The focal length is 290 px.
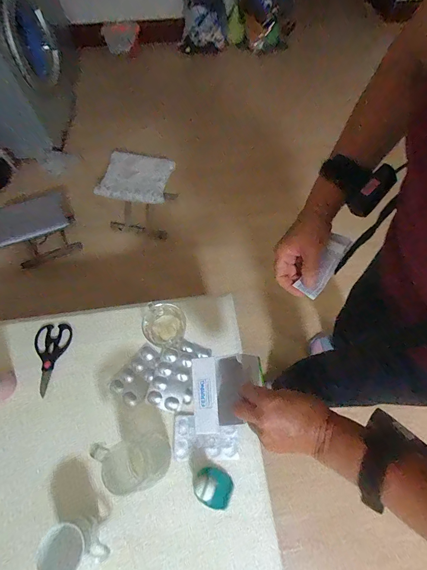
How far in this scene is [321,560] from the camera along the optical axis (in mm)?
953

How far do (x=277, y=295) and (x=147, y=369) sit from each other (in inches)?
32.90

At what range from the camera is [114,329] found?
803mm

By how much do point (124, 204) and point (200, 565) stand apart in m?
1.367

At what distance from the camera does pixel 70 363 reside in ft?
2.513

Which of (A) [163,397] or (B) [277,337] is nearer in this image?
(A) [163,397]

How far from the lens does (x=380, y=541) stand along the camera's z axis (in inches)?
38.24

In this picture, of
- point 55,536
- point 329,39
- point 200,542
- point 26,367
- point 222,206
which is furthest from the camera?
point 222,206

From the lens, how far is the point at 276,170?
1.526 m

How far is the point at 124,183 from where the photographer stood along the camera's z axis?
1270 mm

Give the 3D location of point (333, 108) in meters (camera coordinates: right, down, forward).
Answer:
(0.616, -0.901, 1.428)

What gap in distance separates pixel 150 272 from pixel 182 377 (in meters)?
1.017

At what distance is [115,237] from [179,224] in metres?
0.343

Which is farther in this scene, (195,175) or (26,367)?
(195,175)

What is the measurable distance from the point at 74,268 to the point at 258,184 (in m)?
1.072

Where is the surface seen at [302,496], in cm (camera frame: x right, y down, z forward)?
(32.0, 75.6, 106.3)

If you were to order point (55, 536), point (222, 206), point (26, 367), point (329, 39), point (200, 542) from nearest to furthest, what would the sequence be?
point (55, 536), point (200, 542), point (26, 367), point (329, 39), point (222, 206)

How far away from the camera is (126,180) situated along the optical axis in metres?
1.277

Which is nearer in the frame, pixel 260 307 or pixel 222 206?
pixel 260 307

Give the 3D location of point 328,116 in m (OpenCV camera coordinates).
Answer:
(0.591, -0.868, 1.437)

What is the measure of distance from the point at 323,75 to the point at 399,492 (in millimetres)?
1594

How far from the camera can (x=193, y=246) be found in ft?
5.376

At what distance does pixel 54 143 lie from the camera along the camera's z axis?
158.2 cm
